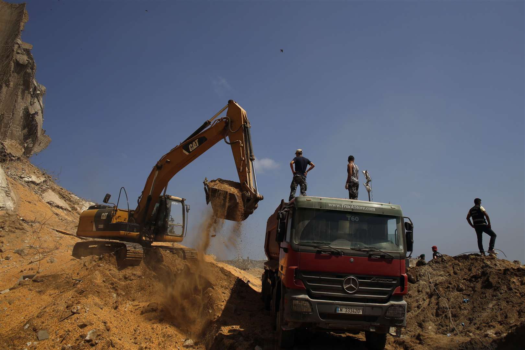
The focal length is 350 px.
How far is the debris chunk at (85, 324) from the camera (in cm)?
728.1
